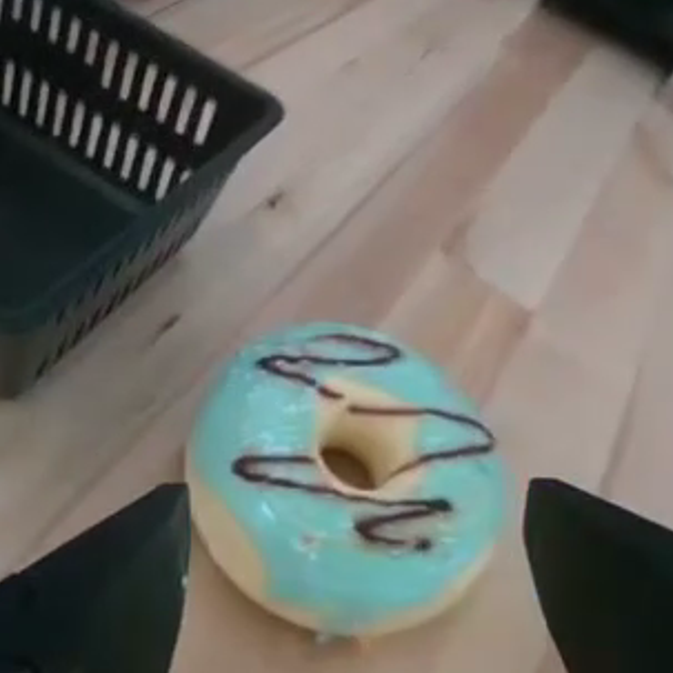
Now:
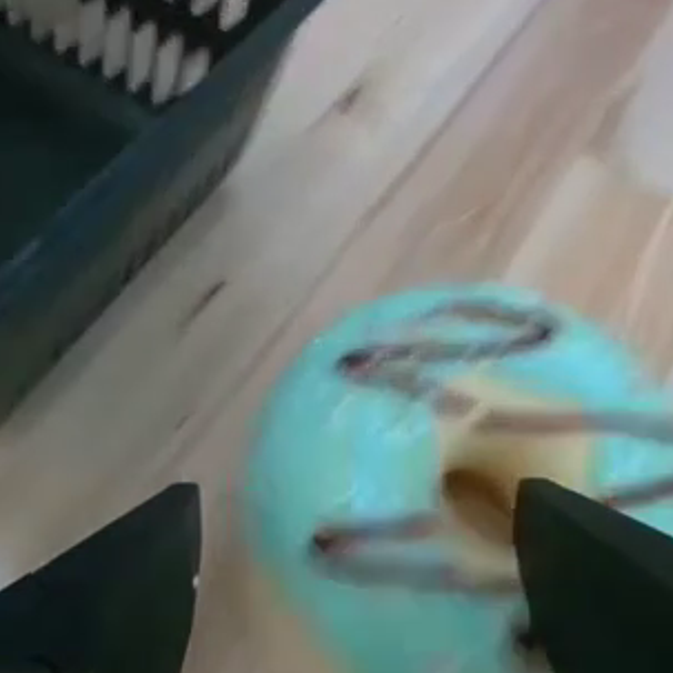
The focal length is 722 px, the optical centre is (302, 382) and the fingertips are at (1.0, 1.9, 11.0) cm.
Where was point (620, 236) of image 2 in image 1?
[459, 309]
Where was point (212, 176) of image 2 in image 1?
[173, 244]
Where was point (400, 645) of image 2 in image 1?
[286, 527]
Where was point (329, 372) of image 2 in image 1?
[251, 368]
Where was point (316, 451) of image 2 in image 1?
[241, 414]
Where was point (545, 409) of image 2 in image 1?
[388, 402]
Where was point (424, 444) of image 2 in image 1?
[309, 414]
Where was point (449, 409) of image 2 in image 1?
[326, 396]
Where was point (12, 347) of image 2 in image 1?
[48, 336]
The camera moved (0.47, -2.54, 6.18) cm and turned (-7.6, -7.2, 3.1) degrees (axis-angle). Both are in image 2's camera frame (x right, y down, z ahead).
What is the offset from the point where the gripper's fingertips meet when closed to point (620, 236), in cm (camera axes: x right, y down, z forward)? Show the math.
Match in image 1: (459, 309)
Lens distortion: small
Without the rotation = (459, 309) rotated by (7.6, 7.2, -3.1) degrees = (555, 194)
Shift in x = 555 - 620 = -65 px
Pixels from centre = 555 - 302 = 253 px
Depth = (focal length * move right - pixels from centre * move ahead) / shift = (722 * 0.47 - 253 * 6.18) / (-65) = (339.34 - 1563.54) / (-65) = -1224.2 / (-65) = 18.8 cm
Right of the camera = (x - centre x) * depth / focal length = (620 - 302) * 18.8 / 722 = 8.3 cm
Down from the camera = (y - centre y) * depth / focal length = (236 - 382) * 18.8 / 722 = -3.8 cm
From the fingertips = (right, down, depth) - fingertips = (8.3, -3.8, 18.8) - (1.0, 1.9, 11.0) = (7.3, -5.7, 7.8) cm
Between the fingers? no
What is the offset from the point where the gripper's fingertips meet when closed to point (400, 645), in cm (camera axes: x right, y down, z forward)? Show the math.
Match in image 1: (286, 527)
Lens distortion: small
Without the rotation = (286, 527) rotated by (7.6, 7.2, -3.1) degrees = (382, 428)
Shift in y = 428 - 645 = -217 px
Pixels from centre = 428 - 382 = 46 px
Depth = (focal length * move down - pixels from centre * move ahead) / shift = (722 * (-2.54) - 46 * 6.18) / (-217) = (-1833.88 - 284.28) / (-217) = -2118.16 / (-217) = 9.8 cm
Right of the camera = (x - centre x) * depth / focal length = (400 - 302) * 9.8 / 722 = 1.3 cm
Down from the camera = (y - centre y) * depth / focal length = (645 - 382) * 9.8 / 722 = 3.6 cm
From the fingertips = (right, down, depth) - fingertips = (1.3, 3.6, 9.8) - (1.0, 1.9, 11.0) = (0.3, 1.7, -1.2) cm
Between the fingers? maybe
